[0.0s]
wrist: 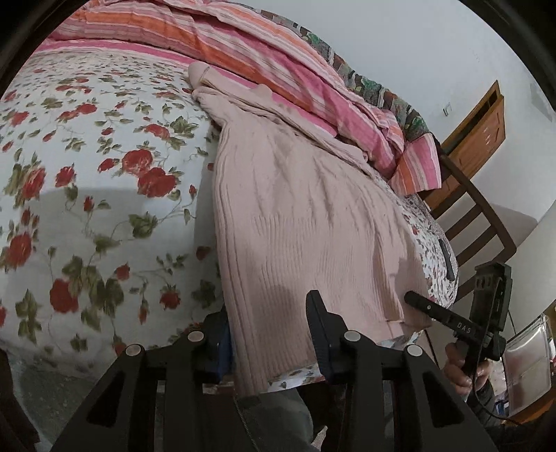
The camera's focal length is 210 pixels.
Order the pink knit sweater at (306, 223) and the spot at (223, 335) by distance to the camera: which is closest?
spot at (223, 335)

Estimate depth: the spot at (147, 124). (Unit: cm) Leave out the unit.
11.8

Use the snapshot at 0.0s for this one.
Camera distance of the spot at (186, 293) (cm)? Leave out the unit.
10.4

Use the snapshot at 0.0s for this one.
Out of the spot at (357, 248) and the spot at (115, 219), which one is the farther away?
spot at (357, 248)

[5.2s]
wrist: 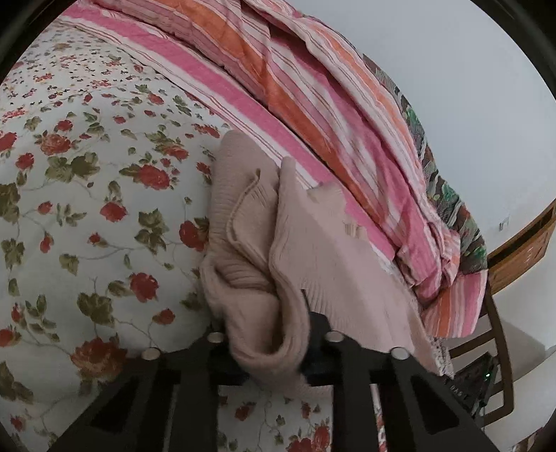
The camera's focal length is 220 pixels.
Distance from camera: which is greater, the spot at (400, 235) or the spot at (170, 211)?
spot at (400, 235)

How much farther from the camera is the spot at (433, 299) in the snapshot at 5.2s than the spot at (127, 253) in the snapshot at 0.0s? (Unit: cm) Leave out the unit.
49.7

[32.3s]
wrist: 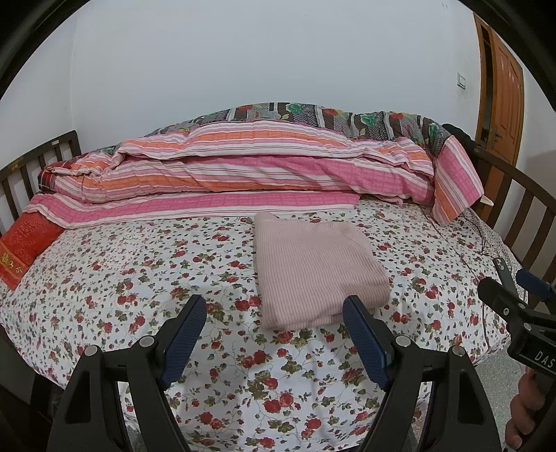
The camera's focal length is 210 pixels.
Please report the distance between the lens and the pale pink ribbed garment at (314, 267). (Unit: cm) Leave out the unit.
32.5

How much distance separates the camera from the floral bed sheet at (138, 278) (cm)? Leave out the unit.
35.0

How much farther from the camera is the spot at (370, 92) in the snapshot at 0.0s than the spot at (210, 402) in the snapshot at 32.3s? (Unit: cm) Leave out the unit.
39.4

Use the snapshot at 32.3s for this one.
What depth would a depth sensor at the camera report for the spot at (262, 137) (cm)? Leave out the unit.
55.4

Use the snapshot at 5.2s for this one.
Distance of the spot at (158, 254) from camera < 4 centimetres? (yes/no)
no

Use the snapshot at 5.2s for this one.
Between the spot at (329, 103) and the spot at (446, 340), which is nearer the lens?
spot at (329, 103)

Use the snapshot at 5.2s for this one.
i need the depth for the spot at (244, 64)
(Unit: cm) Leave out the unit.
25.9

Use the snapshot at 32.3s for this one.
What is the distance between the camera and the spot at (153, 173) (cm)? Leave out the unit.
54.5

